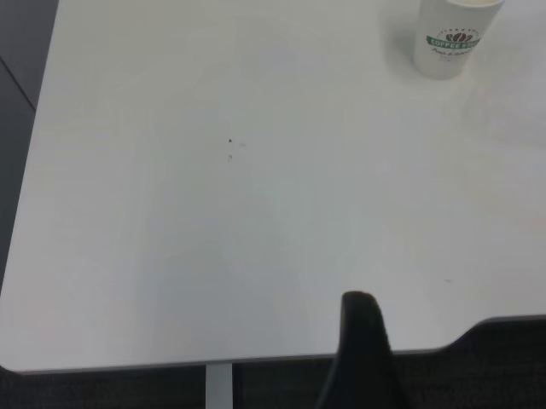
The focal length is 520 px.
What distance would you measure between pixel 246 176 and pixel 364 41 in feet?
0.747

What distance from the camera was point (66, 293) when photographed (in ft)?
1.621

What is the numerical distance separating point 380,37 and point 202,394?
91.1 centimetres

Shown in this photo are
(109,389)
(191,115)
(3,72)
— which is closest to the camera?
(191,115)

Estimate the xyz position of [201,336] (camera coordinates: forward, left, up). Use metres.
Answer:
(0.473, 0.069, -0.114)

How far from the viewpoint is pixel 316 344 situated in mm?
467

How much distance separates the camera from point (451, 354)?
4.065 ft

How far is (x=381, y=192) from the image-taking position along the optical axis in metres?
0.532

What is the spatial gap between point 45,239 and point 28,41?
464mm

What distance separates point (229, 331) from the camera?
0.474 metres

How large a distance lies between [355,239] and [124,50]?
14.00 inches

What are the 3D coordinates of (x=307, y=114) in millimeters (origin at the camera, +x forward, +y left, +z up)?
(578, -32, 107)

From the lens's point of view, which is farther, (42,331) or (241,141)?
(241,141)

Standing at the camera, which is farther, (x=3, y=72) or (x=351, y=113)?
(x=3, y=72)

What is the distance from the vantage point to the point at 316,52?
0.616 m

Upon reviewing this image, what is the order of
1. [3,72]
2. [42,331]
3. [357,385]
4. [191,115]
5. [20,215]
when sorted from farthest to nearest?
1. [3,72]
2. [191,115]
3. [20,215]
4. [42,331]
5. [357,385]

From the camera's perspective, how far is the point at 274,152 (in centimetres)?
55.7

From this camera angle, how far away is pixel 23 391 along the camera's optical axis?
4.045 ft

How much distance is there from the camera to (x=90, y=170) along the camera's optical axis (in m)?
0.552

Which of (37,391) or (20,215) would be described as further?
(37,391)

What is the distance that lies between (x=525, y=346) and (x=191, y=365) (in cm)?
103.4

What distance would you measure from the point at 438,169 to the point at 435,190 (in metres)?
0.025

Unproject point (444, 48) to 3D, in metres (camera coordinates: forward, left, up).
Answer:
(0.545, -0.172, 0.168)
